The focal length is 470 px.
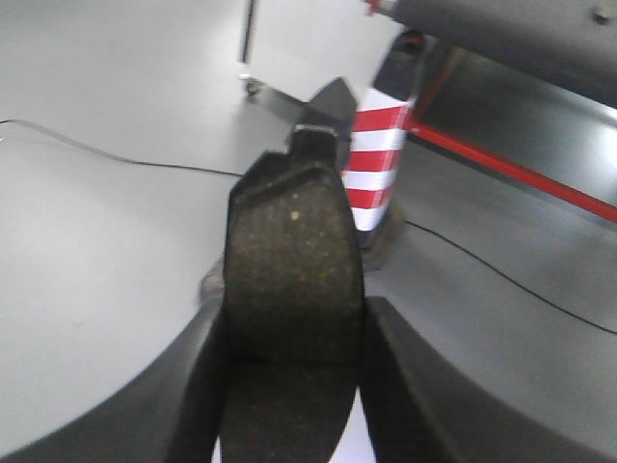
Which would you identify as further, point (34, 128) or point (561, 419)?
point (34, 128)

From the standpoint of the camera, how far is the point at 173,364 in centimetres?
9.6

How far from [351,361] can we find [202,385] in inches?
1.49

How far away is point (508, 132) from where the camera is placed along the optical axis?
2175mm

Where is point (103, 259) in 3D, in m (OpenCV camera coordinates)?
(-0.542, 0.137, 1.344)

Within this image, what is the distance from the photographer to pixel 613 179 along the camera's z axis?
2028 mm

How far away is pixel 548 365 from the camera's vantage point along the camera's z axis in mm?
1365

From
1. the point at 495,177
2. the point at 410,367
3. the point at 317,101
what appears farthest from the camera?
the point at 495,177

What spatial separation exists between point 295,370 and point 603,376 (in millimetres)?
1594

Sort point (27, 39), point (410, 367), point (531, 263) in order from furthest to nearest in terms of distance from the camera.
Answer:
point (27, 39), point (531, 263), point (410, 367)

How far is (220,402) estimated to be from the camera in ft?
0.38

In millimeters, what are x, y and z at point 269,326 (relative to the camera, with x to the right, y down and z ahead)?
(-7, 28, 116)

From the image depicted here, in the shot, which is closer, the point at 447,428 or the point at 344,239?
the point at 447,428

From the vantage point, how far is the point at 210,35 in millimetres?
2406

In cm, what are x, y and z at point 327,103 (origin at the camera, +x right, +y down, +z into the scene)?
(5.9, -20.6, 90.9)

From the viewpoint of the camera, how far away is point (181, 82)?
6.766 feet

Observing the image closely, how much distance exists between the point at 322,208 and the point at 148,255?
1.35 metres

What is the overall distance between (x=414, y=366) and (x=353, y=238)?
0.109 feet

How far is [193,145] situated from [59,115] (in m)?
0.50

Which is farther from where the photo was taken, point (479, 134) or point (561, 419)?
point (479, 134)

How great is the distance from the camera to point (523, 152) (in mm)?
2078

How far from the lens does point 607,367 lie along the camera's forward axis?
1.40m

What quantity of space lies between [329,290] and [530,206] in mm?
1965
